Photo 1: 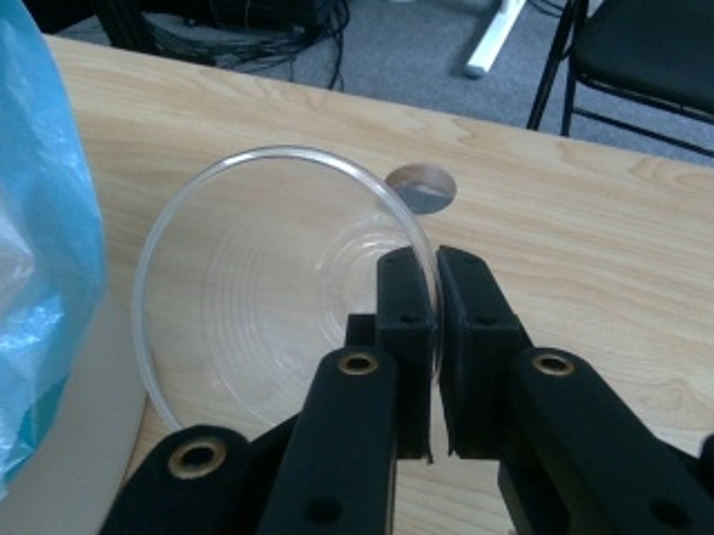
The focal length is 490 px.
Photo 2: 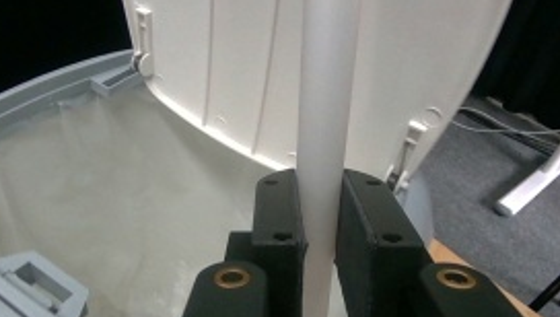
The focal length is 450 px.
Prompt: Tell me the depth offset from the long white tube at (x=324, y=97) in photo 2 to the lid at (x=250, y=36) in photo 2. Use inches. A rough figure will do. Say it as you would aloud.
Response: four inches

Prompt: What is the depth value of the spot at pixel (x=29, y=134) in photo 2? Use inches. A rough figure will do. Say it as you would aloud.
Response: eight inches

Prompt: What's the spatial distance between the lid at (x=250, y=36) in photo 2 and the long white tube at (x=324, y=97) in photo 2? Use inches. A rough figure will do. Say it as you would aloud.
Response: five inches

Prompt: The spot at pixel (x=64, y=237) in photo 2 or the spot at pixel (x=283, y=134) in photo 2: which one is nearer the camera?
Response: the spot at pixel (x=283, y=134) in photo 2

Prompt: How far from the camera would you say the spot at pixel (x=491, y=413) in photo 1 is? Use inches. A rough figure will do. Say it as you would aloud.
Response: three inches

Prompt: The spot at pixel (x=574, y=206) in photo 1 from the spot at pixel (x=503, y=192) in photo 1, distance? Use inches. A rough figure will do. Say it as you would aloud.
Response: two inches

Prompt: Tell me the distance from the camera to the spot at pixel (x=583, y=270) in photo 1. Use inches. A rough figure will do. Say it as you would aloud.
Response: eleven inches

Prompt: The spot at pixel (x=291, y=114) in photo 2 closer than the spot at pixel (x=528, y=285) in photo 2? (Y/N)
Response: Y

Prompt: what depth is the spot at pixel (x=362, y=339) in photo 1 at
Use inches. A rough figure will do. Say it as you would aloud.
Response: four inches

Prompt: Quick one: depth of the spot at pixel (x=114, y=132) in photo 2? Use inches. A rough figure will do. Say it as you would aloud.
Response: ten inches

